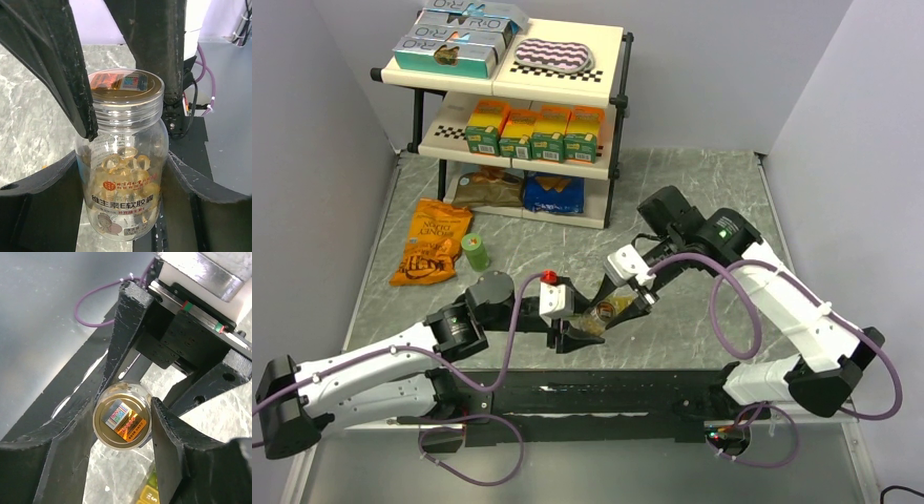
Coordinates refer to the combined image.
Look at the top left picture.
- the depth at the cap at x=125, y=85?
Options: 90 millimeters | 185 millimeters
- 90 millimeters
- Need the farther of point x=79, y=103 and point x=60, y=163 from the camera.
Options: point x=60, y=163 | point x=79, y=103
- point x=60, y=163
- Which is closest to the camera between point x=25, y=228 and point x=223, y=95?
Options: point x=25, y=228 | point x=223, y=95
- point x=25, y=228
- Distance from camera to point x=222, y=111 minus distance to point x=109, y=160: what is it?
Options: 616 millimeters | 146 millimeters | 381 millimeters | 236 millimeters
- 381 millimeters
